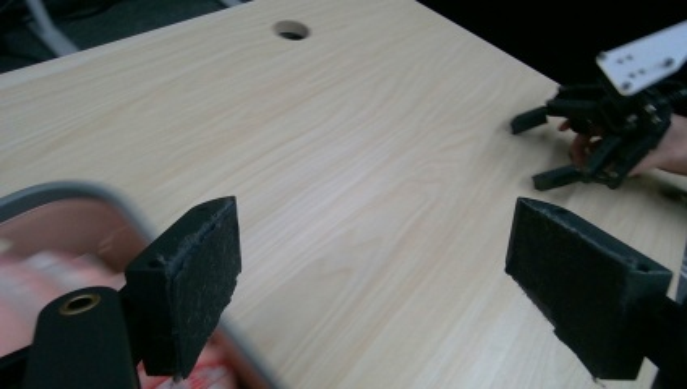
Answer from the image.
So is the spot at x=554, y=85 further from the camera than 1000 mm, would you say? Nope.
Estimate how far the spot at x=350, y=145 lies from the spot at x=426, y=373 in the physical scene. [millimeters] Straight-line distance, the spot at x=426, y=373 to the spot at x=350, y=145: 218 mm.
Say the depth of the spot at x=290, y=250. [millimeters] The z-distance from the camera to the spot at x=290, y=250 is 281 mm.
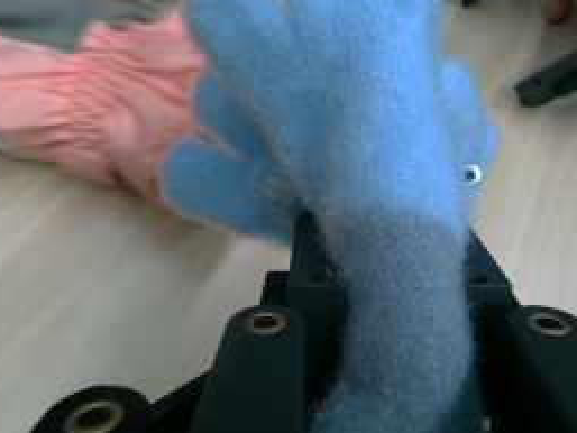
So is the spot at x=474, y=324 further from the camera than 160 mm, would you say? Nope.
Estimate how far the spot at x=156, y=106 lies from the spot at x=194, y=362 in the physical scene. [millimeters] Straight-line distance, the spot at x=194, y=362 to the spot at x=156, y=106: 95 mm.
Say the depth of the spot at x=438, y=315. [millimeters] The z-distance from the camera to the spot at x=438, y=315 is 75 mm.
